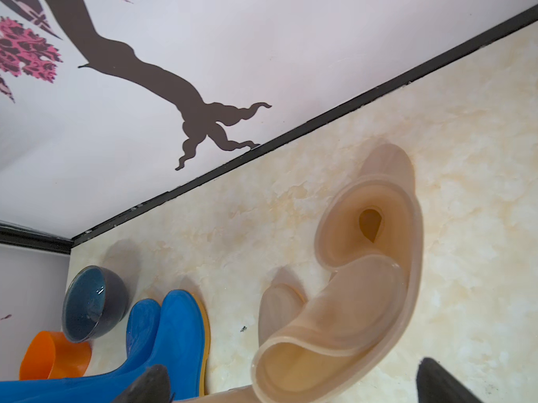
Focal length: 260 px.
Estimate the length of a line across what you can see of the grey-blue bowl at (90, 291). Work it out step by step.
Physical size ≈ 14.2 cm
Edges: (84, 340), (106, 269)
Size in the image = √((106 - 84)² + (340 - 269)²) = 74 px
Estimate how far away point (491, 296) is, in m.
0.317
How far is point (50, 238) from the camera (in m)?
0.722
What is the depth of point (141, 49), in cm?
37.2
